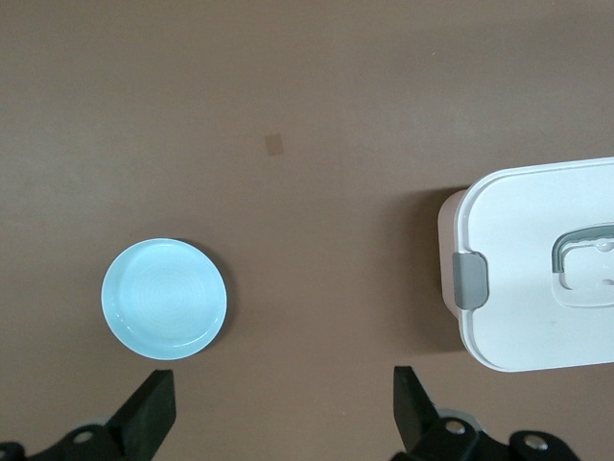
What is the distance between the camera and the point at (339, 254)? Roughly is fine. Tell me briefly.
The point at (339, 254) sits about 56 centimeters away.
what is distance of the point at (239, 152) to the camera
Roughly is fine. Tell me briefly.
About 55 centimeters.
If I drew a straight line from the point at (339, 254) to the point at (227, 250), how long would it be? Roughly is fine. Tell me briefly.
Somewhere around 17 centimeters.
whats closer to the camera the point at (227, 250) or the point at (494, 335)
Tell me briefly.
Pretty sure it's the point at (494, 335).
How far back from the lens is the point at (407, 207)? Roughly is fine. Tell me briefly.
56 centimeters from the camera.
what depth is the point at (20, 288) at
Roughly is fine. Tell me briefly.
Around 56 centimeters.
What is the true 3D distance from the point at (494, 335) to the point at (239, 152)? Roughly is fine. Tell me briefly.
41 centimeters or so.
